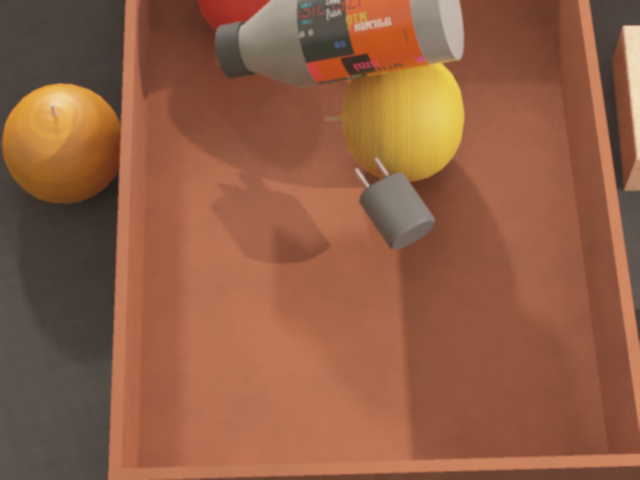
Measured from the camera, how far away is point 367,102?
798 mm

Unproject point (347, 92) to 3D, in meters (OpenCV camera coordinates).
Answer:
(0.015, -0.082, 0.817)

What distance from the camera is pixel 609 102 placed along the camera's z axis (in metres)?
0.881

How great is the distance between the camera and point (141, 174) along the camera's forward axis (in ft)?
2.708

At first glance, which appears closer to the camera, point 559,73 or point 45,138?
point 45,138

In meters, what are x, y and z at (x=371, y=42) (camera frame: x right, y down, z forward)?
(0.027, -0.103, 0.765)

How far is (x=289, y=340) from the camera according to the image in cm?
80.3

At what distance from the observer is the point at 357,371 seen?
795 millimetres

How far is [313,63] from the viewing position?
0.779 meters

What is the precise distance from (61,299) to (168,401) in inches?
3.48

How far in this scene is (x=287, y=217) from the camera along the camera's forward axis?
83.9cm

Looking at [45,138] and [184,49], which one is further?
[184,49]

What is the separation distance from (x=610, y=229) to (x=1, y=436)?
0.339m

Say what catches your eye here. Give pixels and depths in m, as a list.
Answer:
- bottle (340, 39): 0.768 m

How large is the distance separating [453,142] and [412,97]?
0.038 m

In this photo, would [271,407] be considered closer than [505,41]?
Yes

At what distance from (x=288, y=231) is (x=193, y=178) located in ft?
0.215

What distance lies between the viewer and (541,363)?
0.798m
